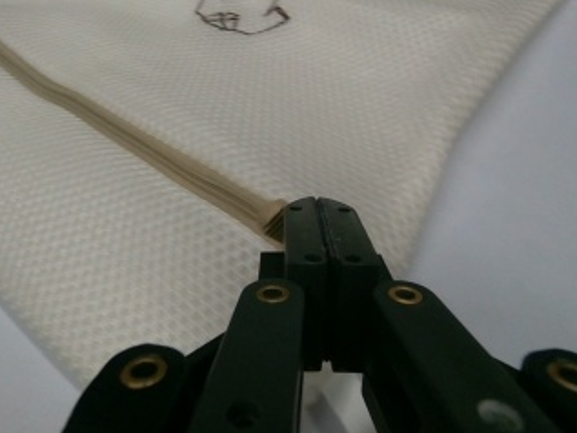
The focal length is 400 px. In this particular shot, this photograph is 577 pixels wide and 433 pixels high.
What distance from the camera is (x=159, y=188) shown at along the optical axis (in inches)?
6.02

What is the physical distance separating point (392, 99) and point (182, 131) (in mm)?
92

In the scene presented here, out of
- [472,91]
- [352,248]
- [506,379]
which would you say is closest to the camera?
[506,379]

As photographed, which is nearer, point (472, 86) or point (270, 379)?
point (270, 379)

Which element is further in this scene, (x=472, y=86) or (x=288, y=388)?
(x=472, y=86)

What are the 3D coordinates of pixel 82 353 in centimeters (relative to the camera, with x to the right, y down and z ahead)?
(-5.8, 3.9, 11.0)

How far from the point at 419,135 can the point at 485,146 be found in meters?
0.026

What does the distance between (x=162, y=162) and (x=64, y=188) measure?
0.042 metres

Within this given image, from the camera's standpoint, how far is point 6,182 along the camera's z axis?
0.545 feet

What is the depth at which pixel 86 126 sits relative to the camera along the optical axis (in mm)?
179

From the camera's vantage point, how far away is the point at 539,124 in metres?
0.165

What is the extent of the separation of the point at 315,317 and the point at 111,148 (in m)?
0.132

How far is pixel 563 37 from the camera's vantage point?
0.639ft

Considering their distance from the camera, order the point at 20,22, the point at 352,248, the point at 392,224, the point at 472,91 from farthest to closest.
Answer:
the point at 20,22 → the point at 472,91 → the point at 392,224 → the point at 352,248

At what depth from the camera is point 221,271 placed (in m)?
0.121

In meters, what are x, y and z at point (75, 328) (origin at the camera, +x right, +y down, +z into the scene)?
(-0.064, 0.034, 0.117)

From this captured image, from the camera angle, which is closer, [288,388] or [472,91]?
[288,388]

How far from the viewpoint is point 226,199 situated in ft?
0.460

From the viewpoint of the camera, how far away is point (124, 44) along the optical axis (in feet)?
0.694

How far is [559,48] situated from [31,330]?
250 millimetres

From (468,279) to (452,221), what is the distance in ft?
0.067

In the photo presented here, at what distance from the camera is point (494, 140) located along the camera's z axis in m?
0.162

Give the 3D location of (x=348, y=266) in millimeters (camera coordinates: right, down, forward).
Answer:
(12, 10, 76)
